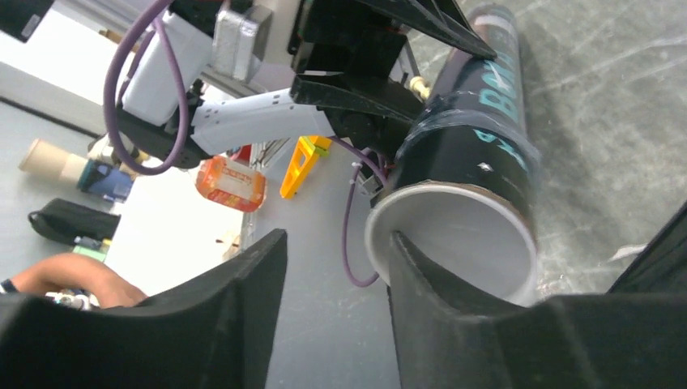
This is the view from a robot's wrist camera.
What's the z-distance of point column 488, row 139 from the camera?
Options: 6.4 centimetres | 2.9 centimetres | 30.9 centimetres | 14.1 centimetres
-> 14.1 centimetres
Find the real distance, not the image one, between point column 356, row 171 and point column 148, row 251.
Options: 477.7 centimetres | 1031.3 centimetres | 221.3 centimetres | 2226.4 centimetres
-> 221.3 centimetres
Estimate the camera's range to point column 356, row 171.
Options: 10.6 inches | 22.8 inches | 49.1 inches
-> 22.8 inches
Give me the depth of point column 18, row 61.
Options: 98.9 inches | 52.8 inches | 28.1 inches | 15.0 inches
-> 98.9 inches
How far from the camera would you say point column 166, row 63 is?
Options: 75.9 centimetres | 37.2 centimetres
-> 37.2 centimetres
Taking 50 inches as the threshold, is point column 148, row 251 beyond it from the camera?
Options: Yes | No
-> Yes
